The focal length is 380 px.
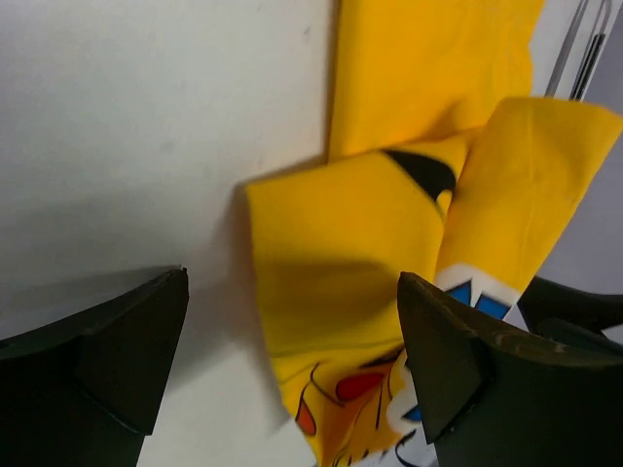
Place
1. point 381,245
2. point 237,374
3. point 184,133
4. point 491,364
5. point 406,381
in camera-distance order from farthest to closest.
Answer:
point 237,374 > point 406,381 > point 381,245 > point 184,133 > point 491,364

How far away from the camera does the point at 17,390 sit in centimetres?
6.3

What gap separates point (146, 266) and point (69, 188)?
1.52 inches

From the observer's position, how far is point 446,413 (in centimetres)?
9.6

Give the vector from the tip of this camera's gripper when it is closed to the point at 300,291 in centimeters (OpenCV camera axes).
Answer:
(0.4, 0.5, 0.7)

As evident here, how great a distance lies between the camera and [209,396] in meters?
0.19

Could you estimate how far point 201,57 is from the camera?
11.9 cm

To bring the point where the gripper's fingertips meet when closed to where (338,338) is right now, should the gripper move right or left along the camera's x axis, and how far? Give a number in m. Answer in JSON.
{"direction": "right", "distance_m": 0.020}

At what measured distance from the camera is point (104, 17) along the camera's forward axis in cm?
9.7

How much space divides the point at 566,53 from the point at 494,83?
0.20m

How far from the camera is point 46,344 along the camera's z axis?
76mm

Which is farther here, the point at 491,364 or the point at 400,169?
the point at 400,169

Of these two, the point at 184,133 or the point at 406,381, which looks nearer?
the point at 184,133

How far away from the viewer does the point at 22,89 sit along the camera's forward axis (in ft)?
0.30

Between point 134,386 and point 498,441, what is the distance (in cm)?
9.0

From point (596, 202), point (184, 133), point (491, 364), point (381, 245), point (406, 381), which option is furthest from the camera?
point (596, 202)

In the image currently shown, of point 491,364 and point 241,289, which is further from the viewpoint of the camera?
point 241,289

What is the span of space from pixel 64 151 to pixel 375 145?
12.7cm

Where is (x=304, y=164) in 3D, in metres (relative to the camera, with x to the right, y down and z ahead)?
(0.000, -0.032, 0.172)

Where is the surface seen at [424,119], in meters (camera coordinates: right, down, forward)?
(0.063, -0.061, 0.198)

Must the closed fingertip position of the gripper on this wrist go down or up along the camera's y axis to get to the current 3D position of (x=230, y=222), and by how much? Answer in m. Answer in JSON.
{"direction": "up", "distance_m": 0.023}

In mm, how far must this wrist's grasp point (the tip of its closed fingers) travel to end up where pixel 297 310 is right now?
17

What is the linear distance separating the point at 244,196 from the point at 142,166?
44 mm

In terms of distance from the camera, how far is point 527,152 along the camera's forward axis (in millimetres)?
176

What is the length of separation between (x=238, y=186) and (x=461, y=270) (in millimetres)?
103

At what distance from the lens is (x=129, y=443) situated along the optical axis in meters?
0.10

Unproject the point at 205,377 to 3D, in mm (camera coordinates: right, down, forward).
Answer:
(-48, 68, 185)
